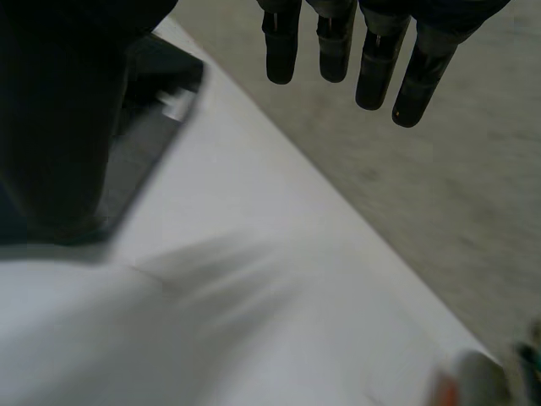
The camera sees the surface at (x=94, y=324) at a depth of 186 mm.
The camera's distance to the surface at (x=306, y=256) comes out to 392 mm.
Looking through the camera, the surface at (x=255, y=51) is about 755 mm away.
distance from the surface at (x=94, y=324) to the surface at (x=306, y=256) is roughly 251 mm
